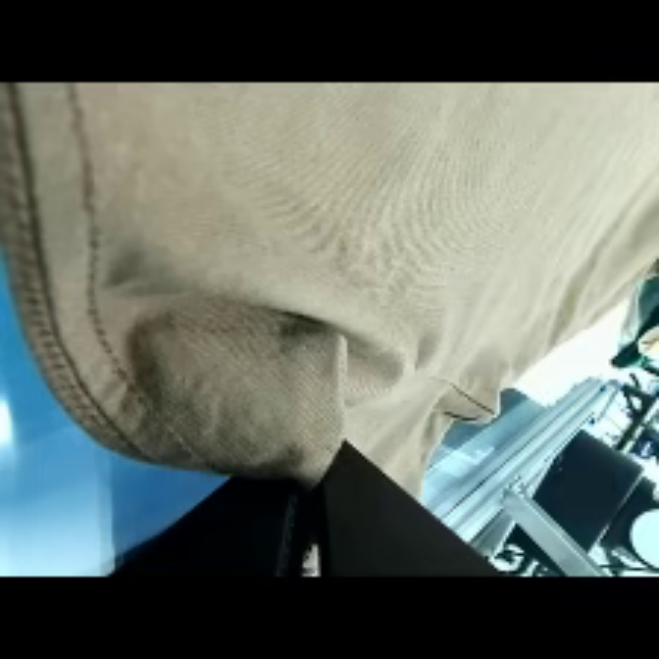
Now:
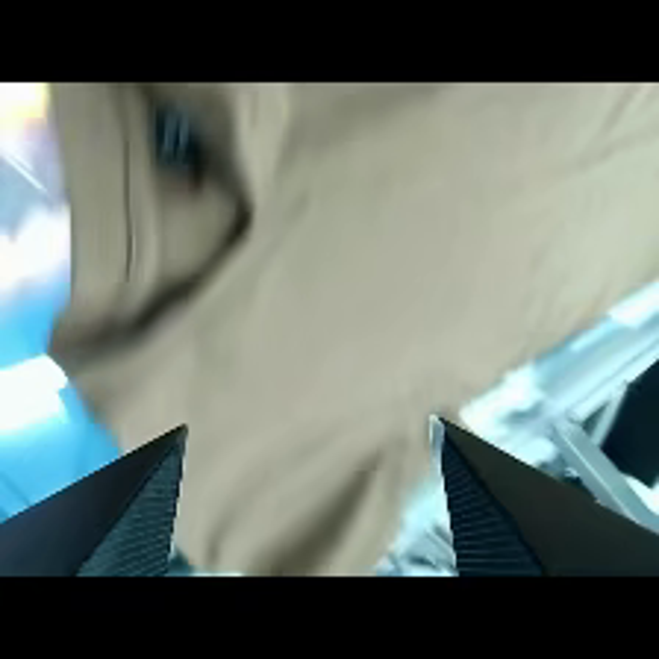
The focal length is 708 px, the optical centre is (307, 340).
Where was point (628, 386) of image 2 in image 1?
[552, 460]
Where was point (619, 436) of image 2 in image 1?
hidden
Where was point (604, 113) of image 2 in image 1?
out of view
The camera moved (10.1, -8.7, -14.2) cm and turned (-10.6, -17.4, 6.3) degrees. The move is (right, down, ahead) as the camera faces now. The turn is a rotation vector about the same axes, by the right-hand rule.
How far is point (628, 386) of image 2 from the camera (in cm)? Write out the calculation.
Match in image 1: (552, 460)
Lens distortion: small
With the camera's turn undone = (552, 460) rotated by (10.6, 17.4, -6.3) degrees = (833, 291)
Disparity in x = 833 - 628 = 205 px
Pixels from centre = 833 - 307 = 526 px
Depth = (focal length × move right - pixels from centre × move ahead) / disparity = (708 × 10.1 - 526 × (-14.2)) / 205 = (7150.8 - (-7469.2)) / 205 = 14620 / 205 = 71.3 cm
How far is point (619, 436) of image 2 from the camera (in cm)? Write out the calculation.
Match in image 1: hidden, so can't triangulate
Depth ≈ 76.3 cm
